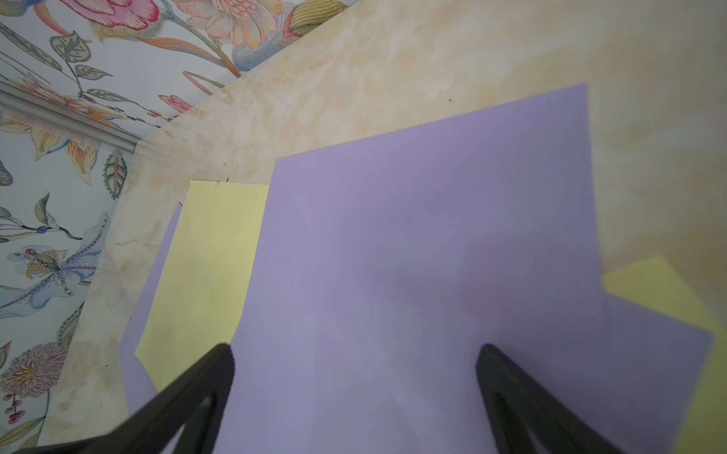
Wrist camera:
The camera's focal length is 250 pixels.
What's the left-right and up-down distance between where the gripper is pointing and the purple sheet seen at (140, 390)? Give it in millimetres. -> left: 224, then down: 178
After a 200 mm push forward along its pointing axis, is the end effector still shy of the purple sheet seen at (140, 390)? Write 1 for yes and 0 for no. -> 0
